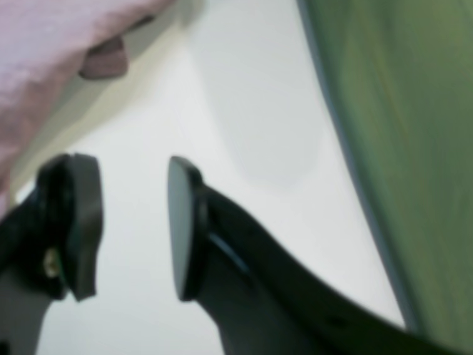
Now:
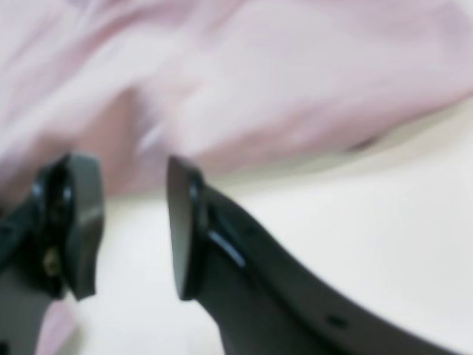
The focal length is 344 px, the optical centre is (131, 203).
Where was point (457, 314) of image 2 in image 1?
hidden
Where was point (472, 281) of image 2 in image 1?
hidden
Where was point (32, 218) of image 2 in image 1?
on the gripper
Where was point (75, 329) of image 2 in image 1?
out of view
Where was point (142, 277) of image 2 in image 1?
out of view
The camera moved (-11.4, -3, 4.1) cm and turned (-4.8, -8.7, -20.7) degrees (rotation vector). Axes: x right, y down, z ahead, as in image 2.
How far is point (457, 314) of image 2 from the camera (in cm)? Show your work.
In image 1: hidden, so can't triangulate
Depth ≈ 19.1 cm
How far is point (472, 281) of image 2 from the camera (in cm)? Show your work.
In image 1: hidden, so can't triangulate
Depth ≈ 19.5 cm
